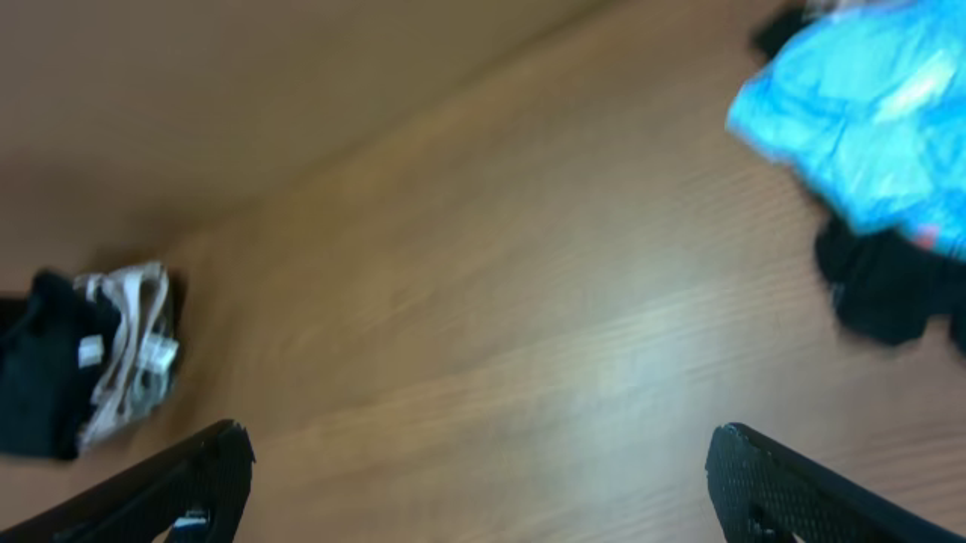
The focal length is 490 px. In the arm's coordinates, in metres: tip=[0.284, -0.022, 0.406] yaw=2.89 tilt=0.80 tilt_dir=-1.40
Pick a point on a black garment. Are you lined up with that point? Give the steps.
Black garment: pixel (897, 284)
Spot straight below the gripper: (650, 422)
Offset right in the image ≈ 0.199 m
Offset up in the image ≈ 0.109 m
Image right, in the arm's axes = (cos(yaw), sin(yaw)) = (cos(2.89), sin(2.89)) = (-0.969, 0.249)
Image up, in the arm's axes = (-sin(yaw), cos(yaw)) = (-0.249, -0.969)
Move = offset right × image right + offset up × image up = 0.199 × (-0.969, 0.249) + 0.109 × (-0.249, -0.969) = (-0.220, -0.056) m
New position = tip + move = (0.284, -0.022) + (-0.220, -0.056) = (0.064, -0.078) m
Length of the move = √((-0.220)² + (-0.056)²) = 0.227 m
Lined up (within 0.02 m)? 0.227 ≥ 0.02, so no
